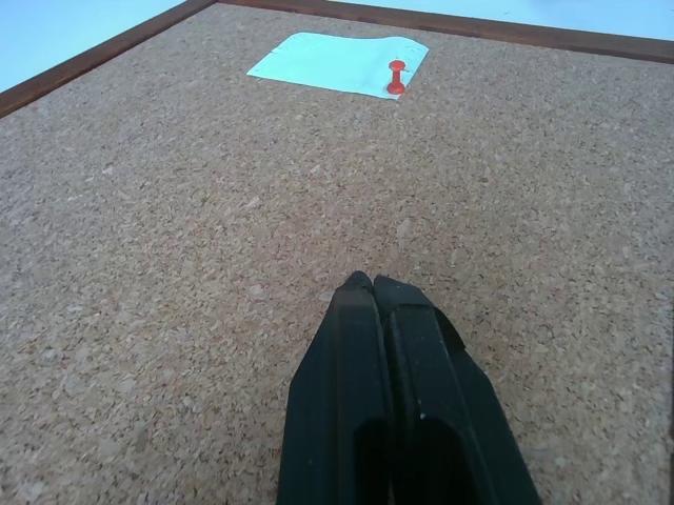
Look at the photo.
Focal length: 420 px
Prompt: Estimate, in the real 3D scene, the distance from the red pushpin at <396, 82> to point <278, 197>. (in centimeters) Tell me briefly.
Response: The vector from the red pushpin at <396, 82> to point <278, 197> has a length of 8.2 cm.

Prompt: What depth does the camera see the red pushpin at <396, 82> at? (in centimeters) Tell me briefly.
Response: The estimated depth of the red pushpin at <396, 82> from the camera is 17.8 cm.

Prompt: Please tell me whether point <278, 197> or point <105, 408> is farther from the camera. Tell me briefly.
Response: Checking point <278, 197> against point <105, 408>, the farther from the camera turns out to be point <278, 197>.

